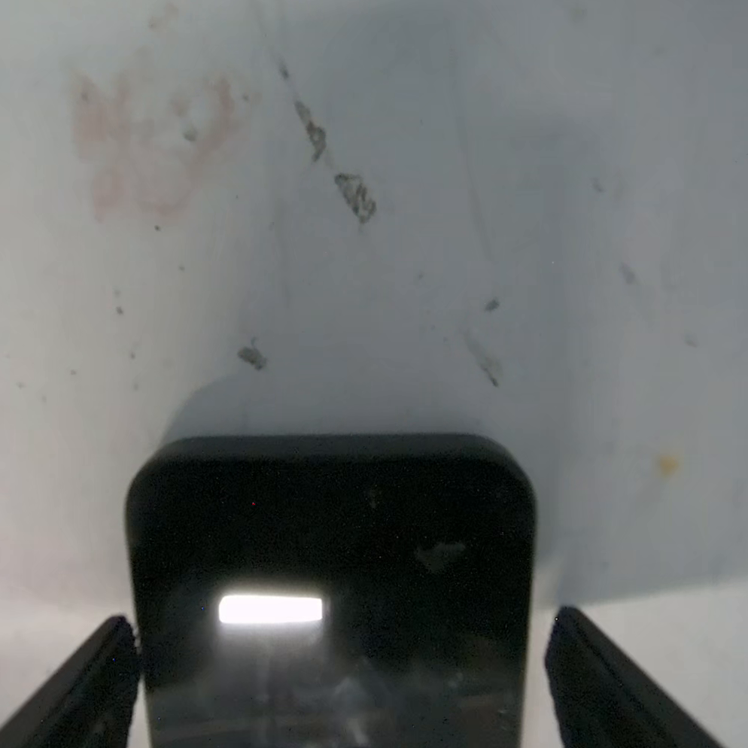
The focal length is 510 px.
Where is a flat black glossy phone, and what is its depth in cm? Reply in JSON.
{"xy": [332, 524], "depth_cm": 9.1}
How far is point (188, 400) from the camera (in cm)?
9.6
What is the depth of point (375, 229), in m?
0.090
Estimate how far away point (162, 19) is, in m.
0.083
